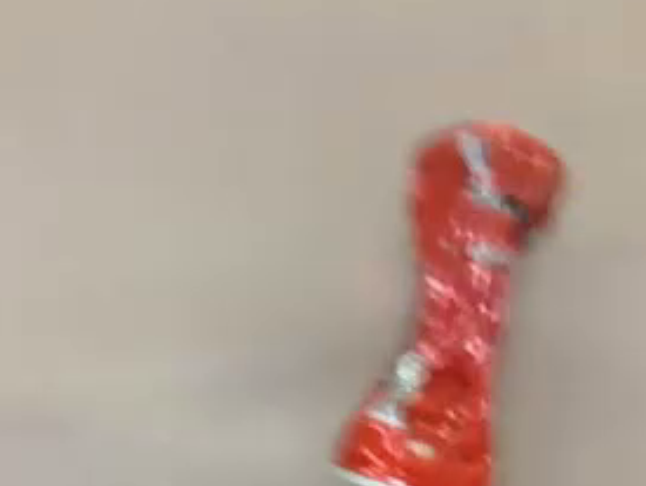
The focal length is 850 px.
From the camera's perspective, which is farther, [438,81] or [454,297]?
[438,81]

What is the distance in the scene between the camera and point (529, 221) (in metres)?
0.272

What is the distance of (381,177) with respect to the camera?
318 millimetres

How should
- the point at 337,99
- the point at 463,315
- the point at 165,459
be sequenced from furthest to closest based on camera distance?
the point at 337,99, the point at 165,459, the point at 463,315

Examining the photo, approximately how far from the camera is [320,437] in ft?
0.972

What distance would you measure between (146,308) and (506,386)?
13.4 centimetres

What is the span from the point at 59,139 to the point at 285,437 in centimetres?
14.5

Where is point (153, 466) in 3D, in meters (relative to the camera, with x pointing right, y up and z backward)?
(-0.061, -0.080, -0.295)

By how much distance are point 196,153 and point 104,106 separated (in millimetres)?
43

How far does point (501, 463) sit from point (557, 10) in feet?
0.591

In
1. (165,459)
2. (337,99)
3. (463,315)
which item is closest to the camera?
(463,315)

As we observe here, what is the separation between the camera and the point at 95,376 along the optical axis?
0.303 meters

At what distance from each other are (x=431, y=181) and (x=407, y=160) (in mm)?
44

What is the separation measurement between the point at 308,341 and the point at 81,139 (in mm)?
119

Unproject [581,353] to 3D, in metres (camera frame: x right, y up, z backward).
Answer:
(0.095, -0.039, -0.301)

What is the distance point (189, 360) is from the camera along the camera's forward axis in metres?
0.303

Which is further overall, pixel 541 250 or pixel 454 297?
pixel 541 250

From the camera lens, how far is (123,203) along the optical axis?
317 millimetres

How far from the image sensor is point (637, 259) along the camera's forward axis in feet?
1.014

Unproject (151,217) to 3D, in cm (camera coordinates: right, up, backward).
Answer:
(-6.4, 1.0, -31.6)

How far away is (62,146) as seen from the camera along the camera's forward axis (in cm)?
32.3

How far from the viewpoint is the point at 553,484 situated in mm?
291

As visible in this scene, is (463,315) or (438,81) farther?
(438,81)
